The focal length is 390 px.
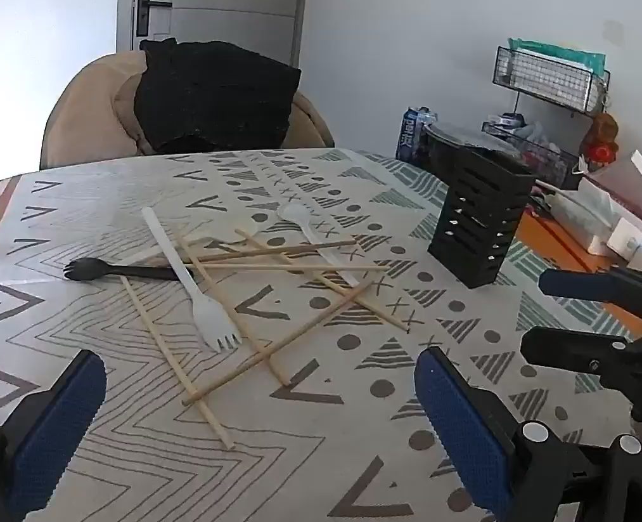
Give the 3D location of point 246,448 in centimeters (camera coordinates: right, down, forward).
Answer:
(-3.8, 10.4, 19.6)

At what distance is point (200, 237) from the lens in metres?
0.354

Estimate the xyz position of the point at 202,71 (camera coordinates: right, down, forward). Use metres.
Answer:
(-0.194, -0.324, 0.589)

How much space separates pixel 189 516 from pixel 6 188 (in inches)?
18.49

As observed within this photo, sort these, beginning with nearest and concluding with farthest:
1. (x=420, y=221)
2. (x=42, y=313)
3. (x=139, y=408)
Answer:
(x=139, y=408) < (x=42, y=313) < (x=420, y=221)

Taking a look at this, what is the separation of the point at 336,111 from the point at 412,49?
51.7cm

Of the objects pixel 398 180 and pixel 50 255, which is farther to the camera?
pixel 398 180

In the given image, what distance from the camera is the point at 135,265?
0.999 feet

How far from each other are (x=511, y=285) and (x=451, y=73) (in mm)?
928

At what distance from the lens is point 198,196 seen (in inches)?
16.92

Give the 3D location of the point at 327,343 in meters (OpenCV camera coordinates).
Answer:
(0.006, 0.060, 0.280)

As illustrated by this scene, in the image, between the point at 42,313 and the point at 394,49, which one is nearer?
the point at 42,313

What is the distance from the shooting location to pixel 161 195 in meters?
0.419

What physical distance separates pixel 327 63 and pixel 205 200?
56.07 inches

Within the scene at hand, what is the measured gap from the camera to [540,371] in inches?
11.01

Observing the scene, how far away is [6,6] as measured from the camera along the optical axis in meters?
0.915

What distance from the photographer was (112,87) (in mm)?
529

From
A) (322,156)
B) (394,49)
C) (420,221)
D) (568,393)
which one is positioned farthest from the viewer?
(394,49)

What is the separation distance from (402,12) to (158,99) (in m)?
1.024

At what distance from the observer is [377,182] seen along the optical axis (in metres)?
0.573

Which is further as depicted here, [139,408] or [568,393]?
[568,393]

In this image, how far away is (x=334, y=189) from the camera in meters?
0.514

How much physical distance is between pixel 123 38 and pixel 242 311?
1.576m
